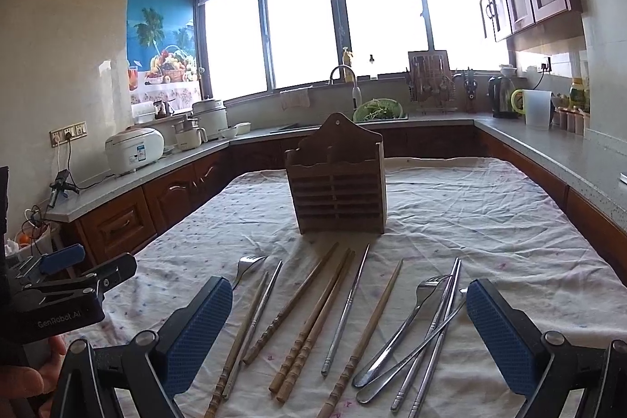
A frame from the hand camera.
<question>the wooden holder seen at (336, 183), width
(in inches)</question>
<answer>About 6.0 inches</answer>
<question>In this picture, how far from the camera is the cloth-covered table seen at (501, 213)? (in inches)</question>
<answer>About 17.1 inches</answer>
